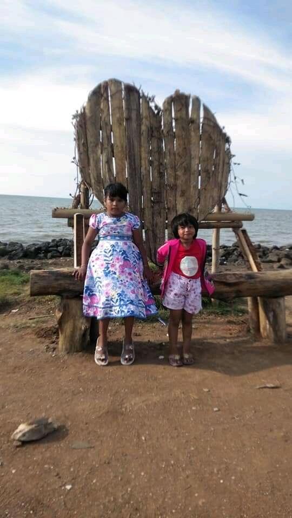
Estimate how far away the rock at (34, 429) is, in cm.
261.9
